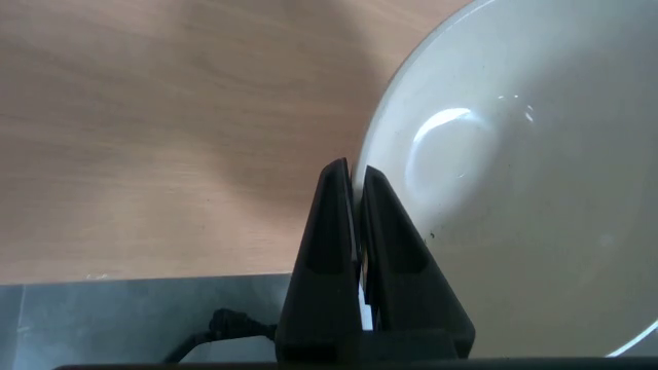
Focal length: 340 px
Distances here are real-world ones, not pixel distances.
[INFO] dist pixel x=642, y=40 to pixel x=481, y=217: 10 cm
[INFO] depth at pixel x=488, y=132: 17 cm
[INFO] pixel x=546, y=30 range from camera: 13 cm
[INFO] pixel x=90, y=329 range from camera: 76 cm
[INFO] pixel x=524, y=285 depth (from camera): 16 cm
